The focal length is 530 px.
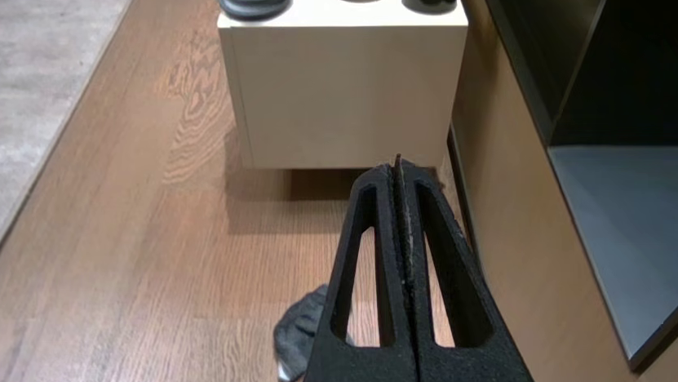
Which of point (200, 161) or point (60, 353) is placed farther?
point (200, 161)

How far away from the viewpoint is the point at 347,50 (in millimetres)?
818

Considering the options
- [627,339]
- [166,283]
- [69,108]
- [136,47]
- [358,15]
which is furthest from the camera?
[136,47]

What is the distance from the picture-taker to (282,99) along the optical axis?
0.879 meters

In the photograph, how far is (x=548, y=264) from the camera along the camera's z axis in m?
0.629

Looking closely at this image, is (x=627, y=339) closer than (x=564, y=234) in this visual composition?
Yes

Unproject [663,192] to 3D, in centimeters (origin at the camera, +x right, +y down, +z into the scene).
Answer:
(37.1, 0.1, 58.5)

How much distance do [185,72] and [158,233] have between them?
0.560 metres

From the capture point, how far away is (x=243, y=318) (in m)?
0.899

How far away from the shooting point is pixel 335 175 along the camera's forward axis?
1149mm

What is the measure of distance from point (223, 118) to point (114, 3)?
27.46 inches

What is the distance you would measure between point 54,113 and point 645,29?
4.115ft

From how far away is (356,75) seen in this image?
0.852 metres

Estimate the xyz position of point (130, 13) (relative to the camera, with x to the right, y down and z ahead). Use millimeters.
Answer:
(-644, -548, 1618)

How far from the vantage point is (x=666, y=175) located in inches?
23.79

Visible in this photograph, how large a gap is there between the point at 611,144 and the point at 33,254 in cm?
100.0

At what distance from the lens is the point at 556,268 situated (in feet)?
1.975

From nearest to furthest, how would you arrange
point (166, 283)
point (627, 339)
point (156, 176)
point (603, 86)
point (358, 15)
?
1. point (627, 339)
2. point (603, 86)
3. point (358, 15)
4. point (166, 283)
5. point (156, 176)

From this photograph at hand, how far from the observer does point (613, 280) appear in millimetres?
497

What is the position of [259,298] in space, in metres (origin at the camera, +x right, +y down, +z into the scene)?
(-0.144, 0.189, 0.927)

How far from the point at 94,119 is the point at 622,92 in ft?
3.745

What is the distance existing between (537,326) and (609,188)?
0.199 metres
